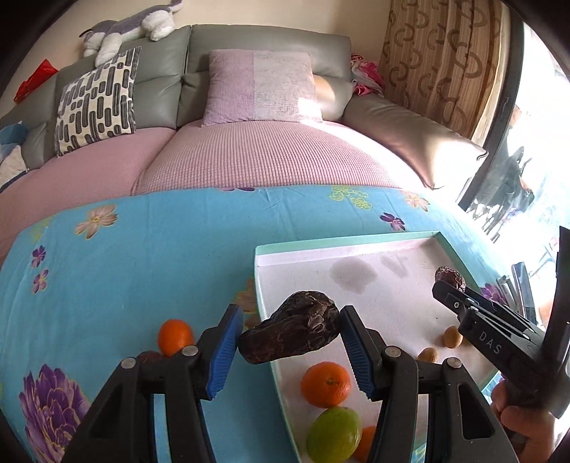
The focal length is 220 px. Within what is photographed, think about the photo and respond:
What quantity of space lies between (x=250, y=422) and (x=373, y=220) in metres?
0.322

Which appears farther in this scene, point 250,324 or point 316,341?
point 250,324

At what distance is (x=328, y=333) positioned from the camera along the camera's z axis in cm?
10.1

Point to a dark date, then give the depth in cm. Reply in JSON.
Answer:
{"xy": [151, 356], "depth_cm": 13.2}

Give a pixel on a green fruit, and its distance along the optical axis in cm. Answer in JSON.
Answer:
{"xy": [333, 434], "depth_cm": 10.8}

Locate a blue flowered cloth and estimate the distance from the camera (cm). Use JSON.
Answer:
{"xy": [142, 256], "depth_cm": 22.6}

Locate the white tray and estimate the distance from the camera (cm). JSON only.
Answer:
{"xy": [377, 306], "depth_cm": 22.4}

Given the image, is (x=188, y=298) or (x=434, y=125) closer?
(x=188, y=298)

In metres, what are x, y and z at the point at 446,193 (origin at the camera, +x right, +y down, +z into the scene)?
(0.483, -0.177, 0.525)

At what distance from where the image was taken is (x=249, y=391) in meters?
0.154

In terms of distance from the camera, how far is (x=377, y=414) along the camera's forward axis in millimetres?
144

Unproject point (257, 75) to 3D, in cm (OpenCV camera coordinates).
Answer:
(-10.6, -58.7, 55.2)

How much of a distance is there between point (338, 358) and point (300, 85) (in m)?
0.789

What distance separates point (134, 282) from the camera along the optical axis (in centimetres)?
20.0

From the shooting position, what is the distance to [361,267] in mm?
259

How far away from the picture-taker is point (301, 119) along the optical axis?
0.635 m

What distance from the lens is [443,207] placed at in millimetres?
424

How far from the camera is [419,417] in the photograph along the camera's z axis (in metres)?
0.138

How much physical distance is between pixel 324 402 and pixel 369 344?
0.093 meters

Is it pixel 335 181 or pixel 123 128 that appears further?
pixel 123 128

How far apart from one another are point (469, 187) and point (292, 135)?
96.5 cm
